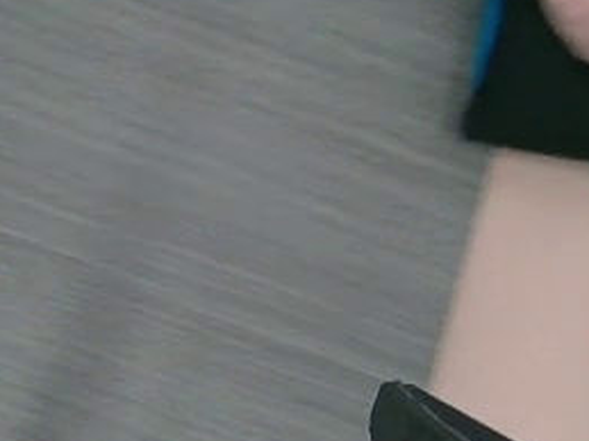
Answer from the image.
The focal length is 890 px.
How far is it from pixel (96, 346) over to pixel (233, 360)?
(A) 5.2 centimetres (B) 12.9 centimetres (C) 8.2 centimetres (D) 3.3 centimetres

A

what depth is pixel (314, 185) at
(A) 36.5 centimetres (B) 57.1 centimetres (C) 23.3 centimetres

A

Pixel (289, 85) and pixel (314, 185): distance?
(A) 4.3 centimetres (B) 9.1 centimetres

A

Estimate the distance from the camera to pixel (355, 173).
(A) 94.2 centimetres (B) 59.0 centimetres (C) 37.0 centimetres (D) 23.2 centimetres

C

how far between pixel (355, 173) and pixel (114, 392)
(A) 13.0 centimetres (B) 43.6 centimetres (C) 23.8 centimetres (D) 7.1 centimetres

A

Camera-to-pixel (96, 346) range?
(A) 32.9 centimetres (B) 9.8 centimetres (C) 18.0 centimetres (D) 60.4 centimetres

A

Quick one: depth of pixel (524, 110)?
(A) 36.7 centimetres (B) 79.0 centimetres

A

